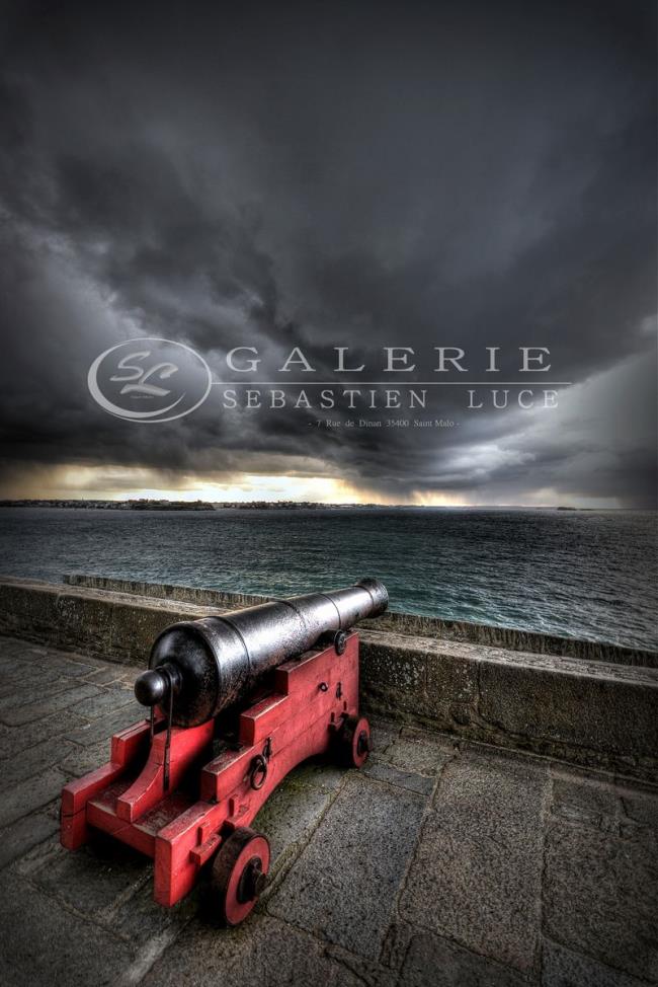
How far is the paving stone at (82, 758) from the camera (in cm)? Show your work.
Edge pixels: (61, 768), (110, 745)
True size ~ 36.4 cm
Size in pixels = sqrt((110 - 61)**2 + (768 - 745)**2) = 54 px
Focal length ~ 440 px
Distance from the camera = focal length * true size / size in pixels = 440 * 36.4 / 54 = 296.6 cm
